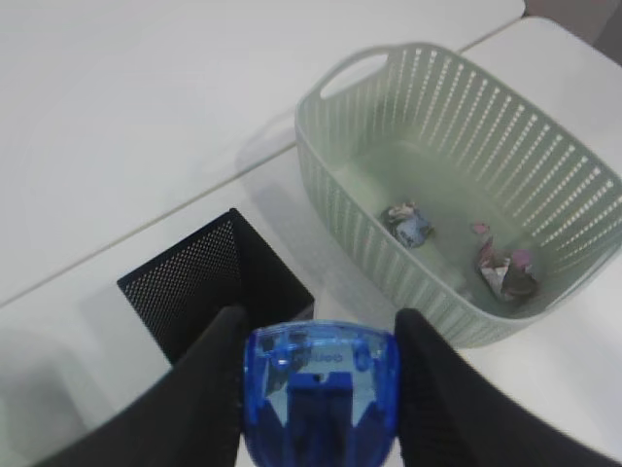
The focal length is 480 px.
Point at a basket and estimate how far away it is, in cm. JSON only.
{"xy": [429, 130], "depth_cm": 42.1}
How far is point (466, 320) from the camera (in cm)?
26.8
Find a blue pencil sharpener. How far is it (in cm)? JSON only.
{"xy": [321, 378], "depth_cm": 10.7}
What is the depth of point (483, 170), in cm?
40.1
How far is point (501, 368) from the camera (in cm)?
33.3
